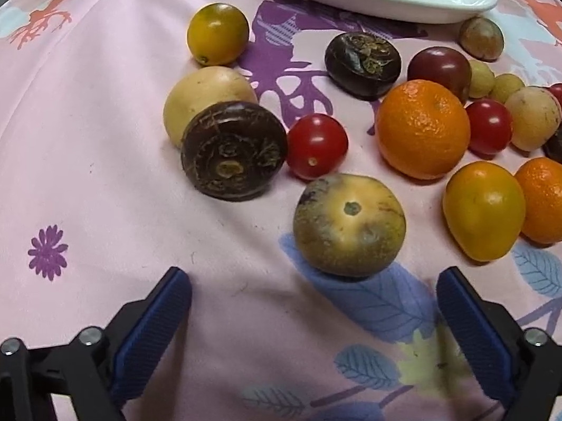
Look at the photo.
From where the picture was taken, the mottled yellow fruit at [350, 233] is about 10.6 cm away.
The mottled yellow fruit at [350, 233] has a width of 4.0 cm.
